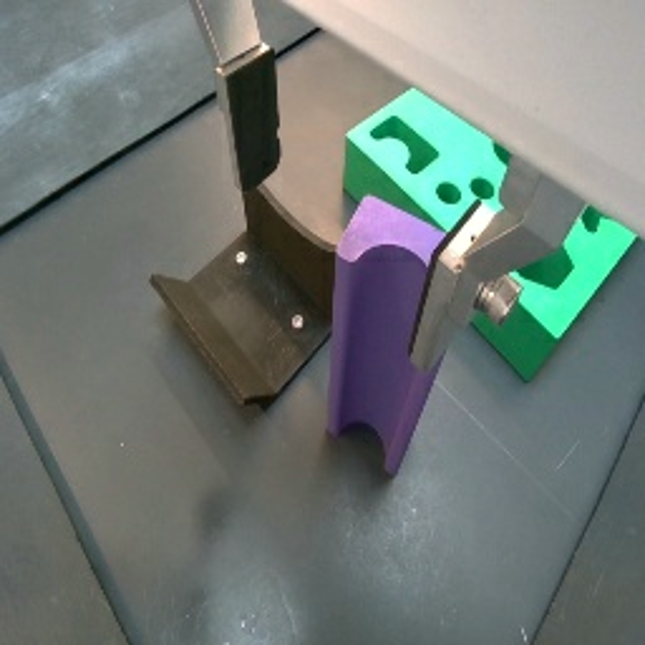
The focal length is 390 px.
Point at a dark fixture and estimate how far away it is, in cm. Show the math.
Pixel: (240, 316)
Endpoints: (222, 252), (313, 354)
Apparent span = sqrt((313 - 222)^2 + (354 - 252)^2) = 137 px
Physical span ≈ 11.7 cm
Depth = focal length * physical span / apparent span = 390 * 11.7 / 137 = 33.3 cm
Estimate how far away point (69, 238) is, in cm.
38.6
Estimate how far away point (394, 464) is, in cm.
27.5
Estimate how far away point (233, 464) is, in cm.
29.0
